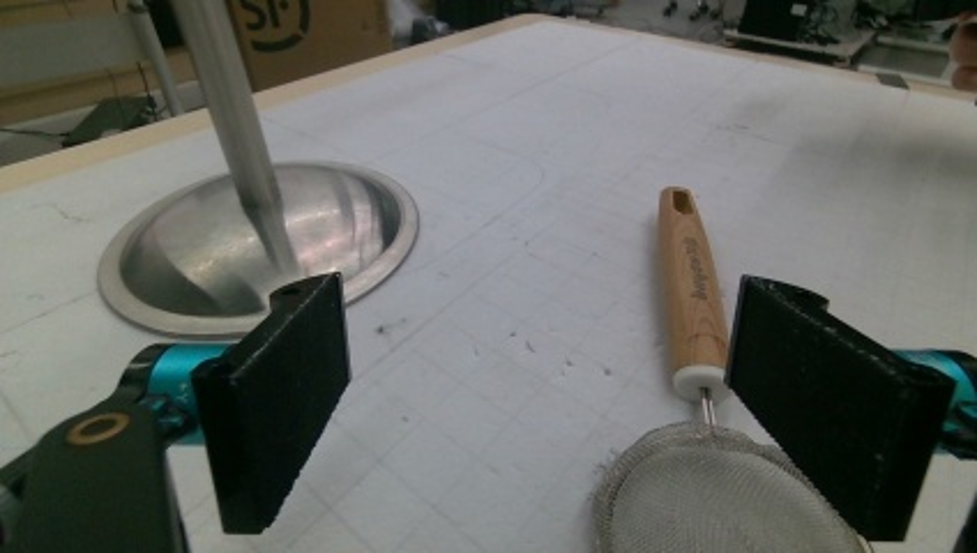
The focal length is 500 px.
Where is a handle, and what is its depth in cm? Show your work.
Position in the image: (697, 321)
Endpoints: (666, 296), (717, 291)
Span in the image = sqrt((717 - 666)^2 + (296 - 291)^2) = 51 px
True span: about 1.9 cm
Distance = focal length * true span / span in the image = 500 * 1.9 / 51 = 18.6 cm
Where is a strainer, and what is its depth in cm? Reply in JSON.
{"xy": [706, 491], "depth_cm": 15.1}
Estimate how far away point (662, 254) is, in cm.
22.3
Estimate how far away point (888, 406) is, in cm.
6.5
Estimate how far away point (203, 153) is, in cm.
32.5
